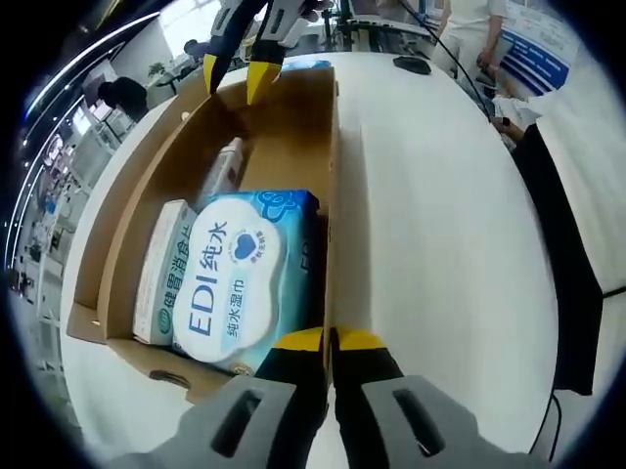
The white desk at column 440, row 225 nearer to the lens than point column 428, row 372?
Answer: nope
Guess how far the silver bottle at column 223, row 166 is from the lens. Answer in a sentence.
Answer: That's 19.6 centimeters.
Estimate the camera's range to point column 454, row 265. Tell me briefly.
Answer: About 15.8 centimeters from the camera.
